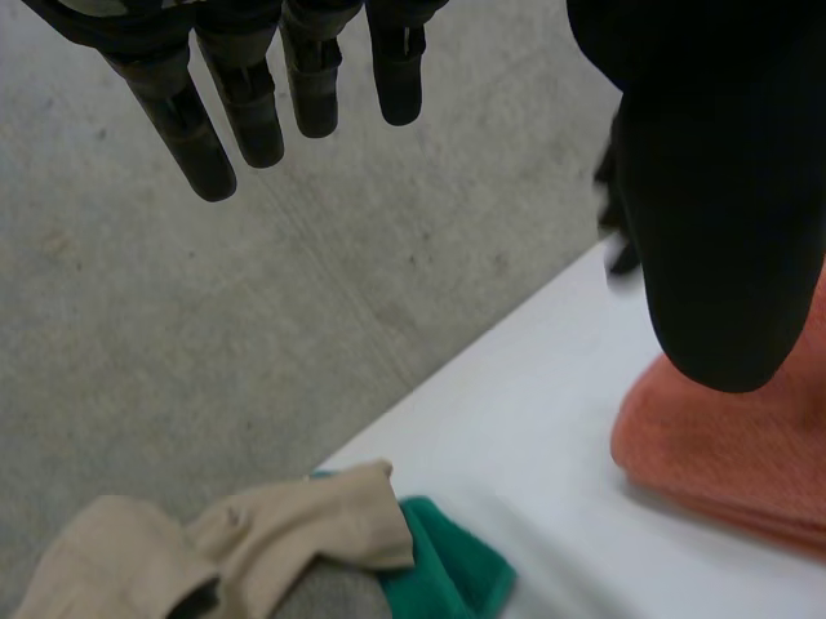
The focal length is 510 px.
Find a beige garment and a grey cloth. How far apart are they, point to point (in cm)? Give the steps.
Beige garment: pixel (124, 561), depth ≈ 24.9 cm
Grey cloth: pixel (333, 589), depth ≈ 26.3 cm
Gap in the image plane ≈ 10.4 cm
Depth gap = 26.3 - 24.9 = 1.4 cm
Straight-line distance = √(gap in the image plane² + depth gap²) = √(10.4² + 1.4²) = 10.5 cm
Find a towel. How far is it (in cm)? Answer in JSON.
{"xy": [738, 458], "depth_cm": 23.4}
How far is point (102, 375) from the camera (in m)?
0.598
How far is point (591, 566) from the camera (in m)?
0.274
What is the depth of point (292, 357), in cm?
66.6
